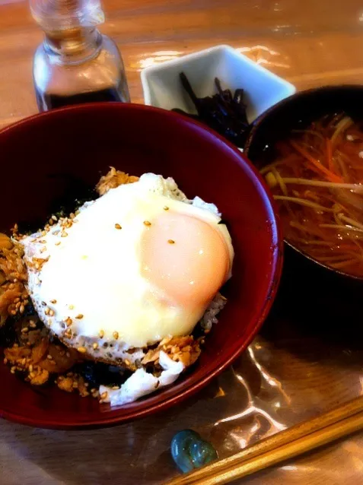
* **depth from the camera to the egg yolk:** 333 millimeters
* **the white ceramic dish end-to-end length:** 90 millimeters
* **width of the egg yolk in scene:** 44 millimeters
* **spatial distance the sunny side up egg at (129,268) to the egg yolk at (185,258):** 26 millimeters
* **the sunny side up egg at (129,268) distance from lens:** 328 millimeters
